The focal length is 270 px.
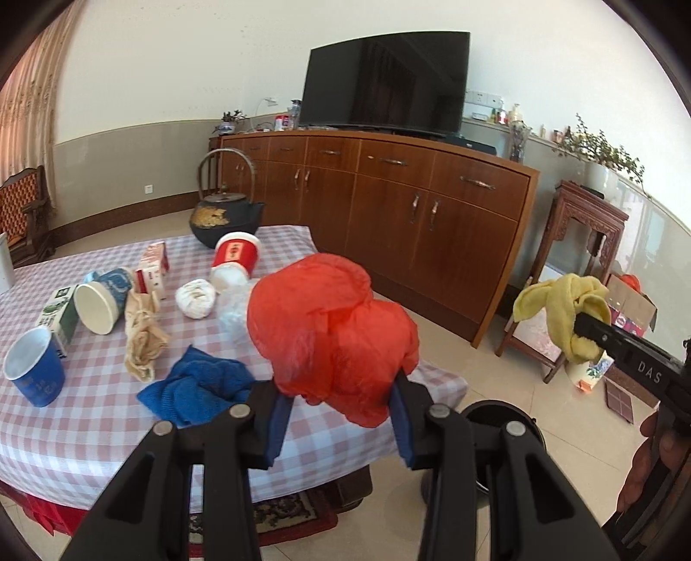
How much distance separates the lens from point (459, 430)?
0.06m

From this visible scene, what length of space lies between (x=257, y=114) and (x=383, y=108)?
155.4 centimetres

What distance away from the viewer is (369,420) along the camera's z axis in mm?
104

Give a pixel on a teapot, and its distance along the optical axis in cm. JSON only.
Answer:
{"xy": [225, 216], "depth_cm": 42.4}

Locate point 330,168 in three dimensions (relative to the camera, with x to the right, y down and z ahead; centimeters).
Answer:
(-3.8, -65.0, 126.0)

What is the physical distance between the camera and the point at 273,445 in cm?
7.0

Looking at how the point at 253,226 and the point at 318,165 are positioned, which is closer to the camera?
the point at 253,226

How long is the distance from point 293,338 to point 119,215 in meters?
2.85

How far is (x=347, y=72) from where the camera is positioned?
1244 millimetres

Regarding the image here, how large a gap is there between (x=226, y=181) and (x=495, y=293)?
2.20 m

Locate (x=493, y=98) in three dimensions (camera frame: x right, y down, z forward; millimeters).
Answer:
(816, -1025, 911)

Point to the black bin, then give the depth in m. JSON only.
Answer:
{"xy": [496, 412], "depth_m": 0.479}

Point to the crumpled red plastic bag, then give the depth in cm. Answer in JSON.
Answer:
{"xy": [333, 332], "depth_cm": 9.3}

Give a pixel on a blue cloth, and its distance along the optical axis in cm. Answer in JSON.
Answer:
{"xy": [199, 384], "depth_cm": 16.6}

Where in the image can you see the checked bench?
(87, 427)

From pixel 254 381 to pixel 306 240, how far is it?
0.45 meters

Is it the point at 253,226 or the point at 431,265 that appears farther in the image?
the point at 431,265

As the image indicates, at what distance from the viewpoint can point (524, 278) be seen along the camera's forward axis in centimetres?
113.9

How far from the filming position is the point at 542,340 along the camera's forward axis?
0.84m

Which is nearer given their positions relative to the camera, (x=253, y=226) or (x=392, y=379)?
(x=392, y=379)

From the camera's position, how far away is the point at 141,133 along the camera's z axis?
63.70 inches

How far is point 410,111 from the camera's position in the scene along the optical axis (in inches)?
43.74
